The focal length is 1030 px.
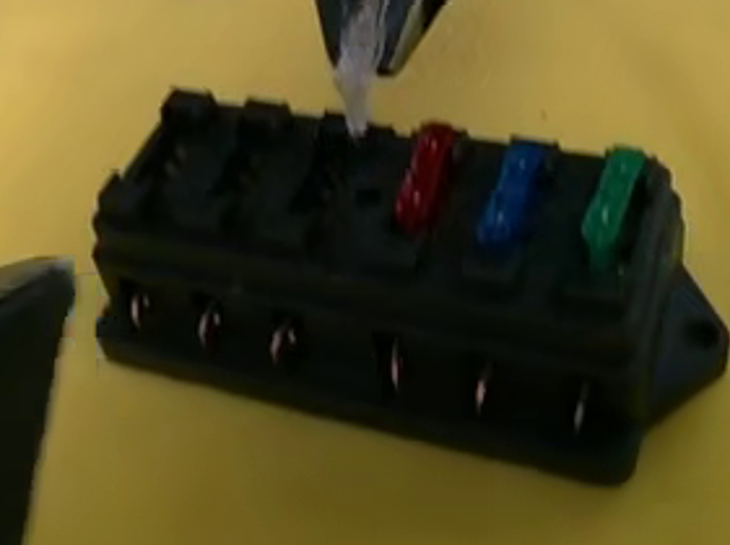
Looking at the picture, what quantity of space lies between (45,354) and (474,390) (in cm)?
7.5

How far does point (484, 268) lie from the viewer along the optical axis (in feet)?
0.47

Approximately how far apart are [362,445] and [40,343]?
78 mm

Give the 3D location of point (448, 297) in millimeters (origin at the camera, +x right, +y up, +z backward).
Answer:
(11, -3, -145)

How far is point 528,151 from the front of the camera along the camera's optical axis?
14.8 centimetres

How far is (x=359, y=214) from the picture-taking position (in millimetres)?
155

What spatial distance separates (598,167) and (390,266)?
3.4 cm

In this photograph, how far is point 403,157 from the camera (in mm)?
158

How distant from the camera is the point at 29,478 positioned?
0.09 m

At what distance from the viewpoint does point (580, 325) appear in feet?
0.45

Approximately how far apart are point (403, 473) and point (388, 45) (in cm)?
6.4

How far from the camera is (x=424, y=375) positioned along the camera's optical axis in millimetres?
157

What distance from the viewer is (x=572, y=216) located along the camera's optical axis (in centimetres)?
14.8

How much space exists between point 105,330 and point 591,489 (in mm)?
83

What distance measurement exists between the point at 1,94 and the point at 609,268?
15.4 centimetres

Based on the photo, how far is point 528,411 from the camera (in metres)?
0.15

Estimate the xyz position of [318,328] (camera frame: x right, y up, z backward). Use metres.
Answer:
(-0.008, -0.008, -0.160)

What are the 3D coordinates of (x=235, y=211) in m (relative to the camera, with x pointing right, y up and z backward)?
(-0.021, 0.010, -0.160)
